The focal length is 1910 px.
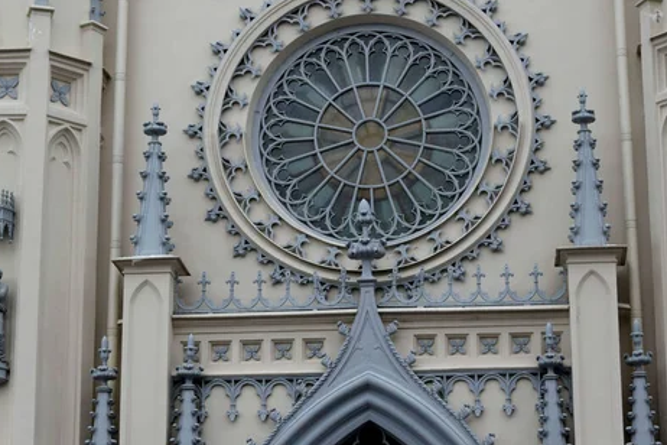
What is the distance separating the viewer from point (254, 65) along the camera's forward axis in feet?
80.2

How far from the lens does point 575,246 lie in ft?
72.6

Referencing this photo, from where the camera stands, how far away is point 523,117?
23715 millimetres

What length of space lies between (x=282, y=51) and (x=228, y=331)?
3929 mm

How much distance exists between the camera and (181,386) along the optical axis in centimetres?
2240

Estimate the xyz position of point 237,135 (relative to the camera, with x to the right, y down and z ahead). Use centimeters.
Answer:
(-122, -111, 2423)

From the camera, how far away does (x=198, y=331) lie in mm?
22755

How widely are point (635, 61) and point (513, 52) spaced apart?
1529 millimetres

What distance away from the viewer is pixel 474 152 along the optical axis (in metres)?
24.1

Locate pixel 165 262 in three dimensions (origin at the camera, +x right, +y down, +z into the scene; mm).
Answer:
(-1990, 470, 22563)

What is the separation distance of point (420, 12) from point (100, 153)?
14.7ft

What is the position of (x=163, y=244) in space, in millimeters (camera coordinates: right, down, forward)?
(-2025, 267, 22766)

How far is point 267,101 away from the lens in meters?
24.5

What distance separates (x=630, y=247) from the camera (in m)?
22.9

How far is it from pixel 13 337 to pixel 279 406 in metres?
3.23

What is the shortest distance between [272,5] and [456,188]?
3.40 m

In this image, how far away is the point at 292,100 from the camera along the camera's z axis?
24.5m

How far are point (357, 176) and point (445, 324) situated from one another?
2.62 meters
